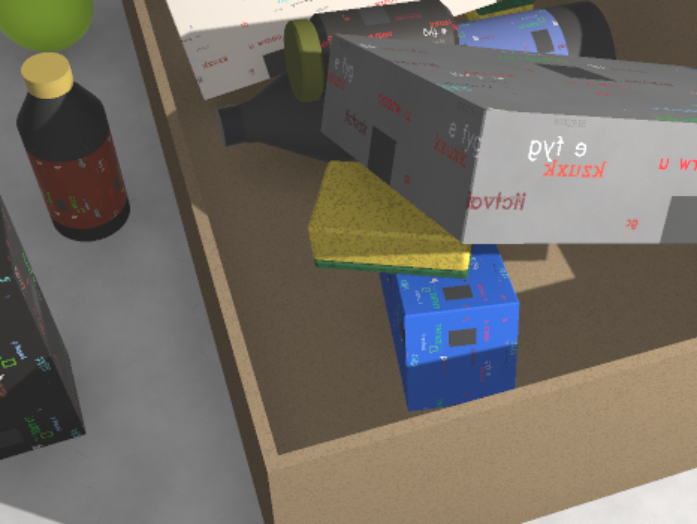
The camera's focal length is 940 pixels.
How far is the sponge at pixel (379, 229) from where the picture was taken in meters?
0.524 m.
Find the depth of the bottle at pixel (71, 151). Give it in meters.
0.644 m.
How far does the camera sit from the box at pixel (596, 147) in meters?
0.422 m.
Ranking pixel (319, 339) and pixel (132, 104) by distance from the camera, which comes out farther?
Pixel (132, 104).
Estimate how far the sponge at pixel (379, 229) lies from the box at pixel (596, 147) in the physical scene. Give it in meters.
0.143 m.
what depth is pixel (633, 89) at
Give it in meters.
0.516 m.
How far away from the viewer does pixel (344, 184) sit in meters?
0.551 m.
